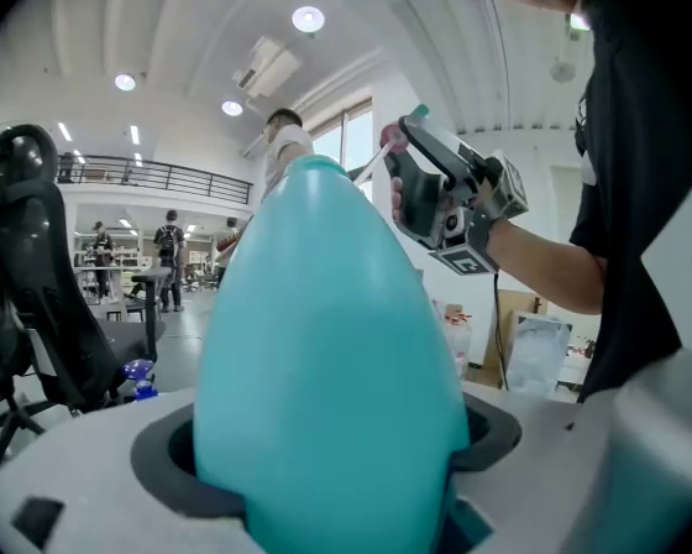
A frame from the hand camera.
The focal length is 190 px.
Which one is more in the foreground, the surface at x=198, y=209 or the teal spray bottle at x=328, y=374? -> the teal spray bottle at x=328, y=374
is the surface at x=461, y=287 behind the surface at x=341, y=132 depth-wise
Return a boolean. -> false
Let me know the depth of the surface at x=483, y=336. Use feet. A rough figure will do. -> 6 feet
What depth does the camera see the surface at x=350, y=160 at (feet)? A rough figure will do. -> 12 feet
Find the distance between the surface at x=341, y=132 and the teal spray bottle at x=328, y=374. Use feet. A rough figure will do. -> 16 feet
